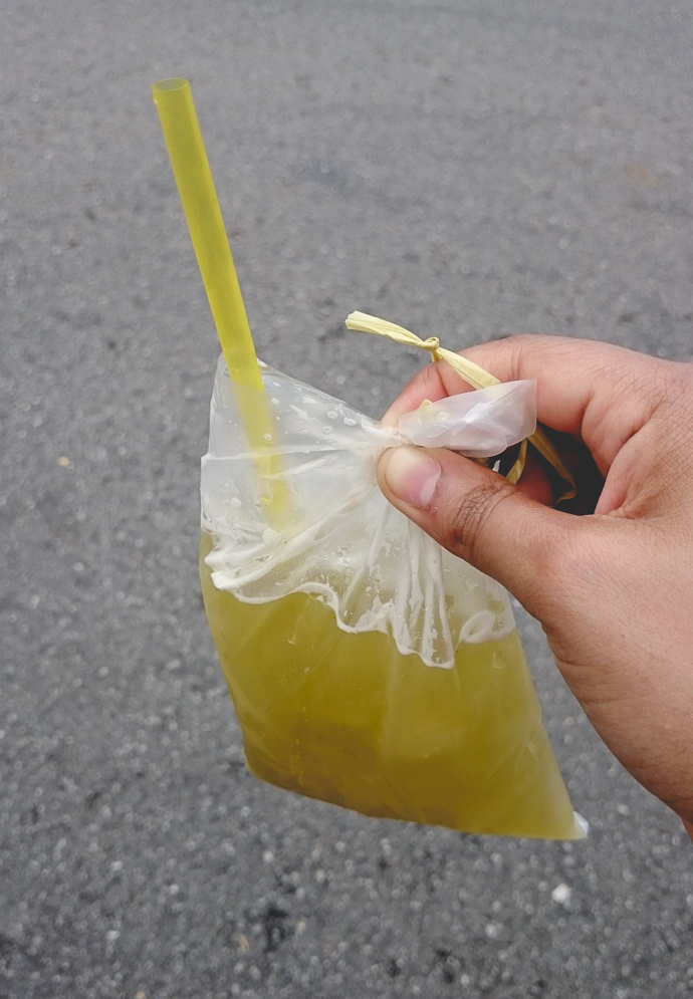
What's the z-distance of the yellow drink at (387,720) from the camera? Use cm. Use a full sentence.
Seen from the camera, the yellow drink at (387,720) lies at a depth of 32.6 cm.

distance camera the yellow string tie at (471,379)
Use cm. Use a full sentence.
Judging by eye, the yellow string tie at (471,379) is 30.3 cm from the camera.

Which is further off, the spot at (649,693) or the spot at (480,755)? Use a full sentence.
In terms of distance to the camera, between the spot at (649,693) and the spot at (480,755) the larger belongs to the spot at (480,755).

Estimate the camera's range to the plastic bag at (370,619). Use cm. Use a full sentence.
In camera coordinates, the plastic bag at (370,619) has a depth of 32.0 cm.

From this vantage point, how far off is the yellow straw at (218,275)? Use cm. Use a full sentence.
The yellow straw at (218,275) is at a depth of 28.5 cm.

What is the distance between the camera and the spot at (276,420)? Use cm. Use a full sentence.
From the lens, the spot at (276,420) is about 31.2 cm away.

